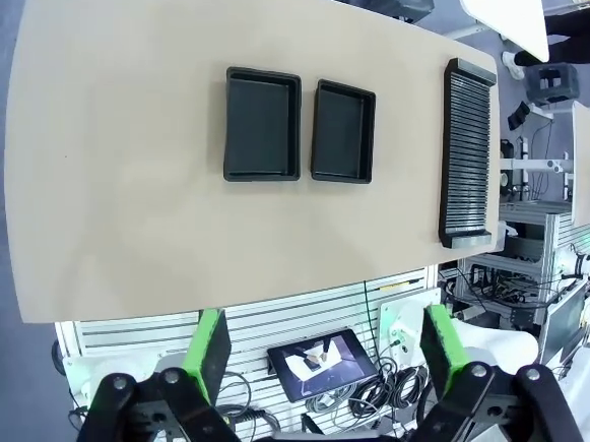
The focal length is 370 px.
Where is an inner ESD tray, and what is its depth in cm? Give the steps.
Location: (262, 119)
Edge pixels: (226, 124), (298, 125)
Apparent size = sqrt((298 - 226)^2 + (125 - 124)^2) = 72 px
Physical size ≈ 12.9 cm
Depth = focal length * physical size / apparent size = 370 * 12.9 / 72 = 66.3 cm
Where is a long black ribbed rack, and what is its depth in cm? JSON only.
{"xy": [468, 81], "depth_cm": 88.6}
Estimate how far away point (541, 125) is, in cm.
290.9
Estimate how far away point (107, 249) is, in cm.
51.0
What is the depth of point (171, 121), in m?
0.550
